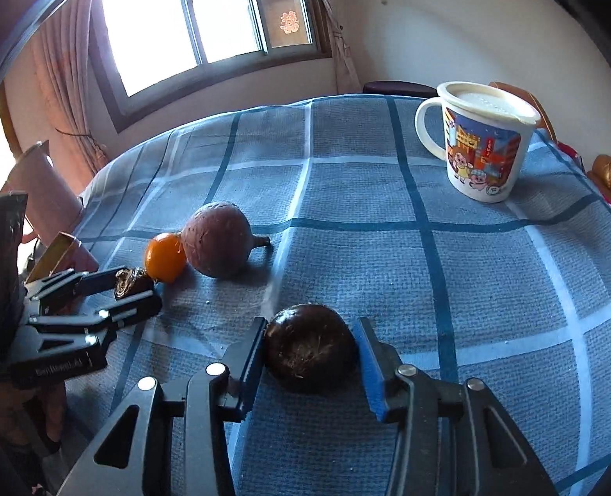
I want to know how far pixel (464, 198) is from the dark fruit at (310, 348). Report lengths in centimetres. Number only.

19.2

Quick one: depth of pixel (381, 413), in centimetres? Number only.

6.1

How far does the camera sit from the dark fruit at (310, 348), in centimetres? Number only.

9.5

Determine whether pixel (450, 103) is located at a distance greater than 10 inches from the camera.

no

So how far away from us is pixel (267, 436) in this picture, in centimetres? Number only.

8.7

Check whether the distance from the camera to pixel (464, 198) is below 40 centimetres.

yes

